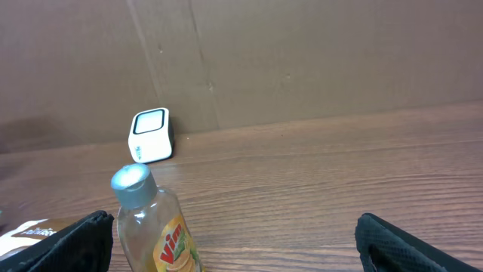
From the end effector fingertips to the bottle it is 13 cm.
